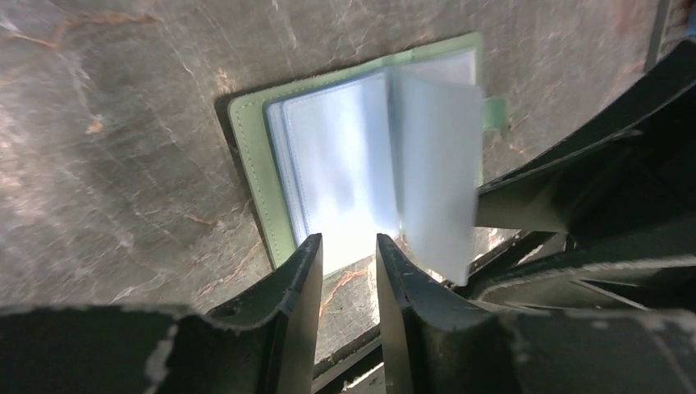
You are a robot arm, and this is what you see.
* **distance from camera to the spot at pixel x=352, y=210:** 18.6 cm
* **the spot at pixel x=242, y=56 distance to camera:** 13.9 cm
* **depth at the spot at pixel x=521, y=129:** 27.3 cm
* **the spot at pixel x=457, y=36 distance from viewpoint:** 20.4 cm
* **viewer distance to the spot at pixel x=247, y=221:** 16.1 cm
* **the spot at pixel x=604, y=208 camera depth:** 17.3 cm
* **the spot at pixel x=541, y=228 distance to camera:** 18.5 cm
